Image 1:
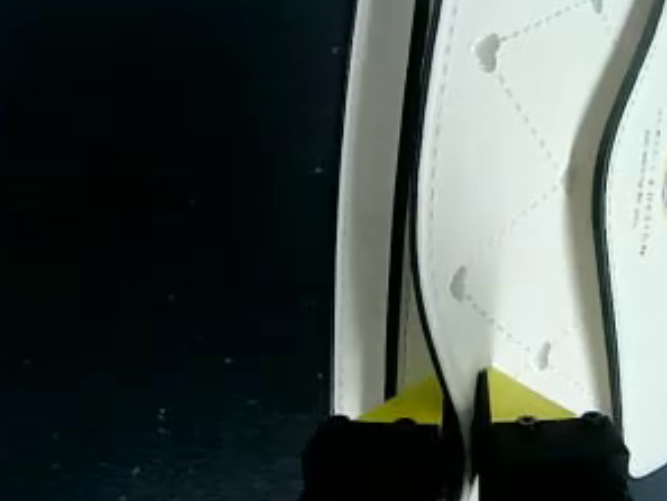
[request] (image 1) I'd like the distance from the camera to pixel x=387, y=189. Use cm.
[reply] 12.3 cm
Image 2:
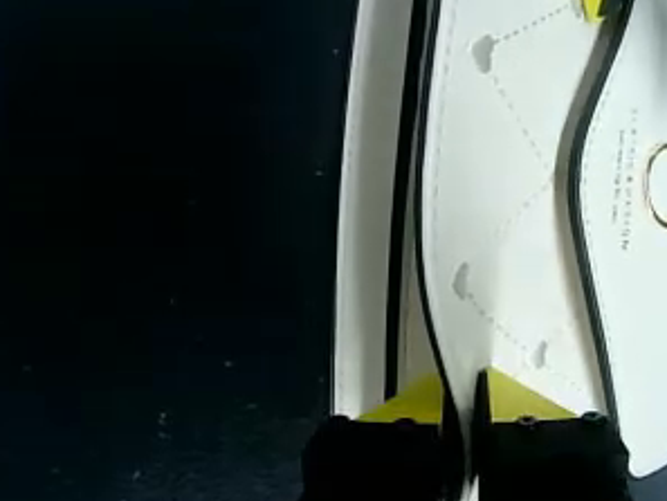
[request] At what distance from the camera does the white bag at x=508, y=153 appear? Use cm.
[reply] 9.8 cm
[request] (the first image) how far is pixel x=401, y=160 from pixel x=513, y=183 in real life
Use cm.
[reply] 3.4 cm
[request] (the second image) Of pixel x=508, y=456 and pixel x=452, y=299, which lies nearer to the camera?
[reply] pixel x=508, y=456
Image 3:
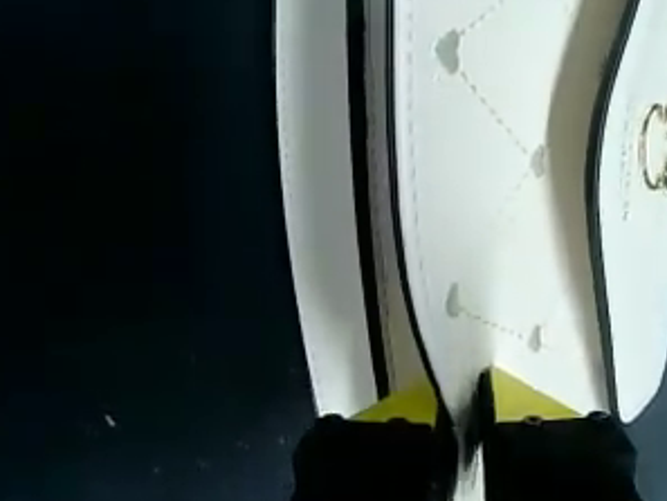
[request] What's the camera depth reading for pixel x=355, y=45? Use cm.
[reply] 11.8 cm
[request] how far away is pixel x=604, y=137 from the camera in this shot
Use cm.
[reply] 9.2 cm
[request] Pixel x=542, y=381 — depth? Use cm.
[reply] 12.0 cm
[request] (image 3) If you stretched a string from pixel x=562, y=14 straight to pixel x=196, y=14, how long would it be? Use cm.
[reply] 9.2 cm
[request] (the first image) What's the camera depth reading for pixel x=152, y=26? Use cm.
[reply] 9.6 cm
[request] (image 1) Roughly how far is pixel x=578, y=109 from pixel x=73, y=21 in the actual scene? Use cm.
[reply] 12.3 cm
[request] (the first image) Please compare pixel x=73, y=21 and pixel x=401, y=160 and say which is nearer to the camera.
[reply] pixel x=73, y=21
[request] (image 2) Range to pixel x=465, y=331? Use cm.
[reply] 9.9 cm
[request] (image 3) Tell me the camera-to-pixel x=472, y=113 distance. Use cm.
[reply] 8.8 cm
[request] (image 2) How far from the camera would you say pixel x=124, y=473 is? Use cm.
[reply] 10.5 cm
